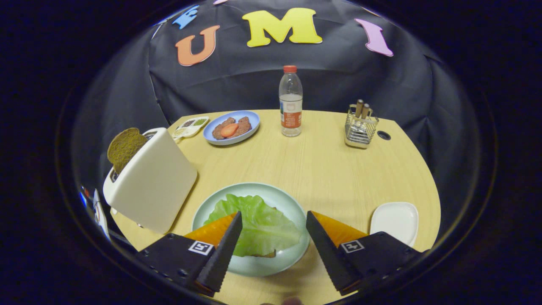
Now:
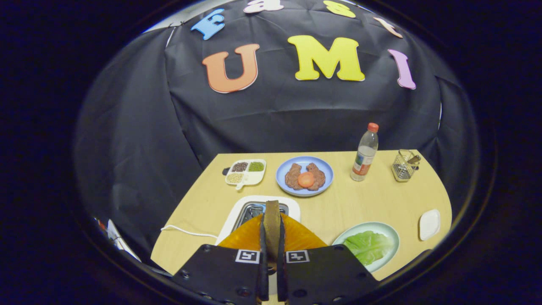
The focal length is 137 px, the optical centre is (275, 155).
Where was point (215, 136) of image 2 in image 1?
[184, 103]
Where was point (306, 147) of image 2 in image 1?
[259, 109]
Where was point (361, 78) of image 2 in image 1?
[318, 40]
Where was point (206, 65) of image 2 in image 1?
[177, 47]
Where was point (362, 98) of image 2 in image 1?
[320, 58]
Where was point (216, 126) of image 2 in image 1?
[182, 94]
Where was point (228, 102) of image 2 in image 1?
[191, 72]
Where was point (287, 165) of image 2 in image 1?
[222, 118]
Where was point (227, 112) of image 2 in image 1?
[191, 80]
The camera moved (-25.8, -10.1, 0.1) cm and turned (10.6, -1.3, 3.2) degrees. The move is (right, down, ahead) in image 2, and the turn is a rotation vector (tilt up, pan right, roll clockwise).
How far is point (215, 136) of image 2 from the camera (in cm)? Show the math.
Match in image 1: (184, 103)
Lens distortion: too large to triangulate
Depth ≈ 75.1 cm
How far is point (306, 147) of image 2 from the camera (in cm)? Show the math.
Match in image 1: (259, 109)
Lens distortion: too large to triangulate
Depth ≈ 75.1 cm
